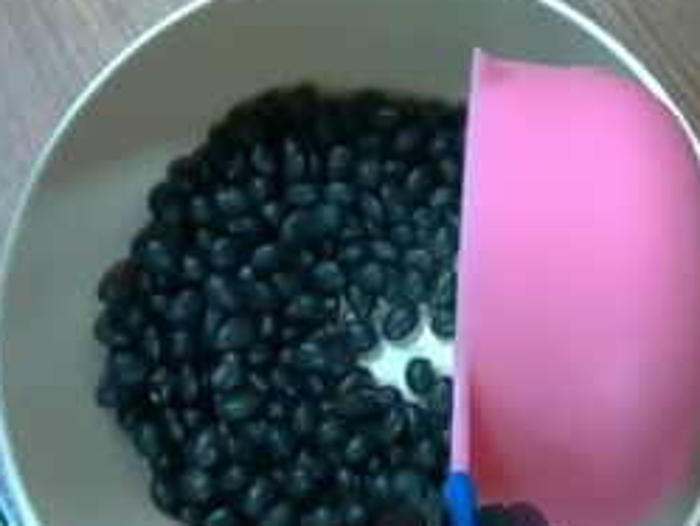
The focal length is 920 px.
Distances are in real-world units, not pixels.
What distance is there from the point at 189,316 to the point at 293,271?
0.029 m

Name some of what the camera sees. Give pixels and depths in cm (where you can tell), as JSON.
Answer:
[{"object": "bowl", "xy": [63, 192], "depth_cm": 23.0}, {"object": "scoop", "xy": [594, 299]}, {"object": "beans", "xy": [271, 358], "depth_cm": 25.2}]

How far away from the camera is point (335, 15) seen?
22.8 centimetres

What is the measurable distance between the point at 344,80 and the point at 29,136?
0.146 meters

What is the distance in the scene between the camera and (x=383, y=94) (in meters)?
0.255

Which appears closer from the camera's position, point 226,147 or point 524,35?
point 524,35

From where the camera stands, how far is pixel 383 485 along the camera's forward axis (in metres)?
0.238

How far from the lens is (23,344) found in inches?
8.92

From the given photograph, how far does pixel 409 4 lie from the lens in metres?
0.219

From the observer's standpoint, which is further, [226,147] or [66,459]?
[226,147]

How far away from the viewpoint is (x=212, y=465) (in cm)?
24.1

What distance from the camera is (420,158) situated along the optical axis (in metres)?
0.250

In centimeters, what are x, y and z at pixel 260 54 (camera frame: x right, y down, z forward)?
(-2.2, -5.4, 23.9)

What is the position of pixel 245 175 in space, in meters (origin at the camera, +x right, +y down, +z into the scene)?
(-0.027, -0.024, 0.250)

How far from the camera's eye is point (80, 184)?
0.763 ft

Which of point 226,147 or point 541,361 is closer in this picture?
point 541,361

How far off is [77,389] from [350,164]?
3.52 inches

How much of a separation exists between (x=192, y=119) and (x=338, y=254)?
0.173ft
